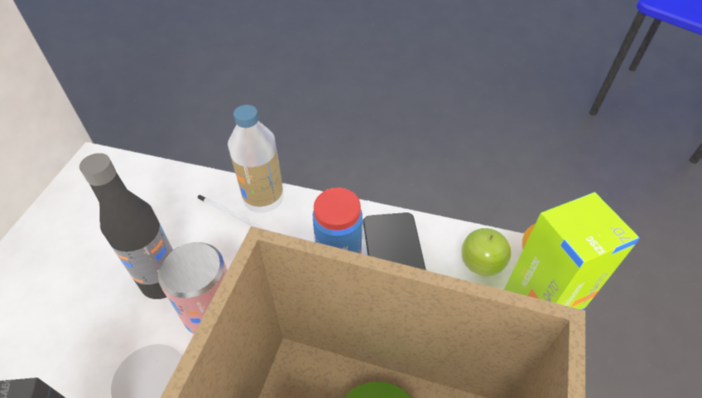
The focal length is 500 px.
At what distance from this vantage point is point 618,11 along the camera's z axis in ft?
7.908

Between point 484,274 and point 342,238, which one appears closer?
point 342,238

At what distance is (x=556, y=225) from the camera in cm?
48.2

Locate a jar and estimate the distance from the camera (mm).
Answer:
[338,220], 576 mm

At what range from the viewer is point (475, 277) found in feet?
2.235

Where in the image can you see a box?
(572, 253)

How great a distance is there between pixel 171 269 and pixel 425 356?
300mm

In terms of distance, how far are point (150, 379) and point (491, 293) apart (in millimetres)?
418

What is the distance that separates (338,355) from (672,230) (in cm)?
143.2

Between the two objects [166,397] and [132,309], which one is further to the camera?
[132,309]

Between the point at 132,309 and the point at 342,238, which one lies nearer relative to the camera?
the point at 342,238

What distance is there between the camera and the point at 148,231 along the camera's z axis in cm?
56.8

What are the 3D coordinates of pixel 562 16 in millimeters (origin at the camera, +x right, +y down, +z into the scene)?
(1014, -871, 2378)

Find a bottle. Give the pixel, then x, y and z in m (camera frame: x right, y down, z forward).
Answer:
(255, 162), at (-0.129, -0.050, 0.667)

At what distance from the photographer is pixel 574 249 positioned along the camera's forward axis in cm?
46.3

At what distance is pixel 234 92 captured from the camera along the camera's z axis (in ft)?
6.633

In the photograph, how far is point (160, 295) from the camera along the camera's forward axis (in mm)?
654

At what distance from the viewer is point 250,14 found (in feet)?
7.852

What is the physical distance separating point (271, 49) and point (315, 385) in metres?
1.879

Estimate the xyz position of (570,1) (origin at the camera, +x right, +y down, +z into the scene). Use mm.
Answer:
(1094, -983, 2469)
